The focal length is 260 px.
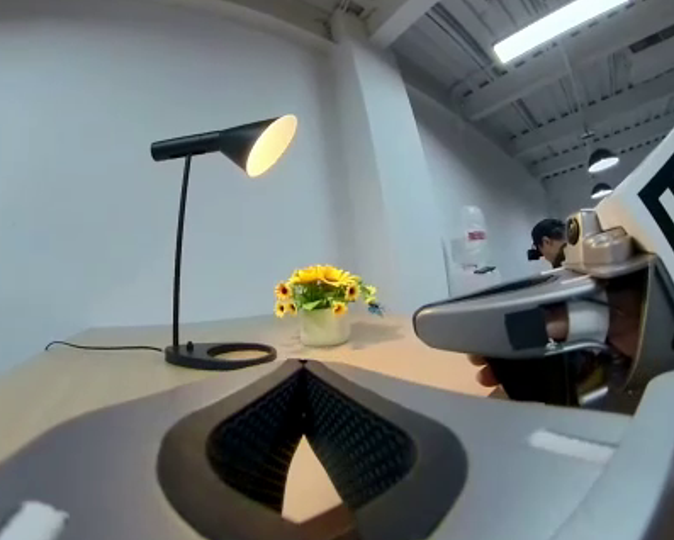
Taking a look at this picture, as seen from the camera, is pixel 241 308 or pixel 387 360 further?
pixel 241 308

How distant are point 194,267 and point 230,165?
516mm

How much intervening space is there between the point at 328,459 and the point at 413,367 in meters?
0.307

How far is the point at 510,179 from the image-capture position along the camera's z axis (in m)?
3.866

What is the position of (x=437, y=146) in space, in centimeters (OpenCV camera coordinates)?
(106.6, -123.8, 240.9)

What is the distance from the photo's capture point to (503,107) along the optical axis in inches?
124.73

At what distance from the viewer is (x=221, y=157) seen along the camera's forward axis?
1.055m

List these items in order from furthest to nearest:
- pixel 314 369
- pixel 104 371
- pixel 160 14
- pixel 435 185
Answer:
1. pixel 435 185
2. pixel 160 14
3. pixel 104 371
4. pixel 314 369

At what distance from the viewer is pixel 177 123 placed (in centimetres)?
92.5

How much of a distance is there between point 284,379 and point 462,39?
3335 mm

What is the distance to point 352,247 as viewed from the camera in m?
1.502

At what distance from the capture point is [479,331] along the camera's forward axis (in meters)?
0.129

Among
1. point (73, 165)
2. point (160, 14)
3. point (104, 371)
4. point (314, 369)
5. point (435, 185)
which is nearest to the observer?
point (314, 369)

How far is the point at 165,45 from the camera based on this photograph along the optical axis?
868 millimetres

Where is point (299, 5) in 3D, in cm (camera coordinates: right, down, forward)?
(-22.9, -209.7, 140.0)

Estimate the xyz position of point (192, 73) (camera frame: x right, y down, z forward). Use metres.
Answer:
(-0.739, -1.022, 0.971)

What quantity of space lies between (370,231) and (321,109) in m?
0.895

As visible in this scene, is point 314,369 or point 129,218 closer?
point 314,369

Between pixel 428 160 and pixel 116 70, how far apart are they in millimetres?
2465

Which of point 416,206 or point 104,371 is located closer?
point 104,371

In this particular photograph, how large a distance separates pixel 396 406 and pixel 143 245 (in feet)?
3.558

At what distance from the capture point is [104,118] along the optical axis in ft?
2.342

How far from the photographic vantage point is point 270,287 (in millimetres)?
1158
